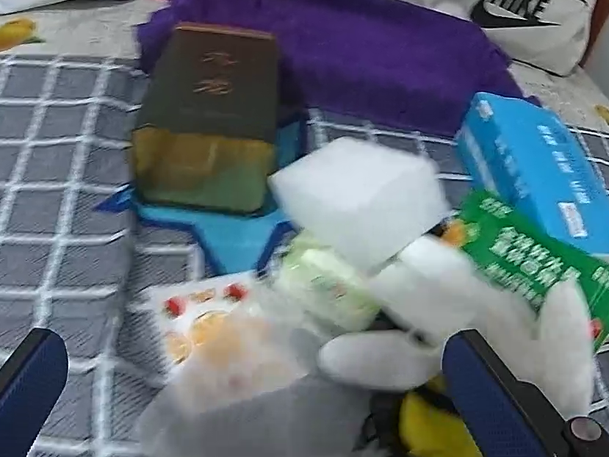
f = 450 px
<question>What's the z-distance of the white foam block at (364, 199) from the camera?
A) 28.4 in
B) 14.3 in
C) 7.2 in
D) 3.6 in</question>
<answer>C</answer>
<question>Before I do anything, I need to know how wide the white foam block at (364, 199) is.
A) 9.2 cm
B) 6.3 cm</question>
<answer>B</answer>
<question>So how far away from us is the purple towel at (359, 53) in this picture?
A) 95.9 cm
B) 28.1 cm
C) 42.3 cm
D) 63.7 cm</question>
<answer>C</answer>
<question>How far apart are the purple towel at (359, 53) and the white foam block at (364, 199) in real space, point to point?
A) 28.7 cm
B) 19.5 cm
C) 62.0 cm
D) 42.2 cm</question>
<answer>A</answer>
